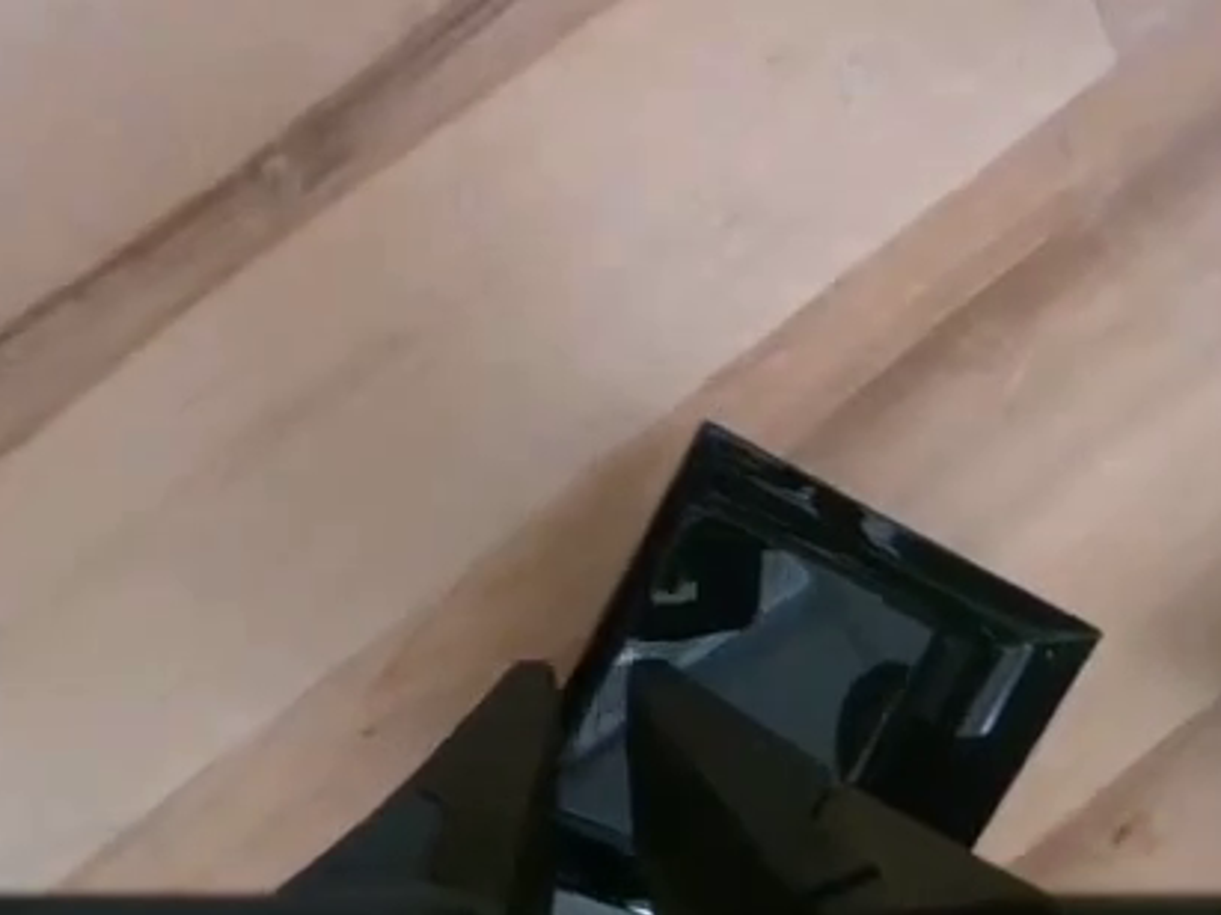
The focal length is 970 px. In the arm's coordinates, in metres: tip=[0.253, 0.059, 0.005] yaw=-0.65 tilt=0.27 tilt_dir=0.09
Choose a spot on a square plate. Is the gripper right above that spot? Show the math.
Square plate: pixel (830, 669)
Spot straight below the gripper: (558, 665)
Offset right in the picture ≈ 0.028 m
Offset up in the picture ≈ 0.004 m
Picture right, in the arm's axes = (cos(yaw), sin(yaw)) = (cos(-0.65), sin(-0.65)) = (0.796, -0.605)
Picture up, in the arm's axes = (-sin(yaw), cos(yaw)) = (0.605, 0.796)
Move = offset right × picture right + offset up × picture up = 0.028 × (0.796, -0.605) + 0.004 × (0.605, 0.796) = (0.025, -0.014) m
Goal = tip + move = (0.253, 0.059) + (0.025, -0.014) = (0.278, 0.045) m
Distance to move = √(0.025² + (-0.014)²) = 0.029 m
Lined up (within 0.02 m)? 0.029 ≥ 0.02, so no
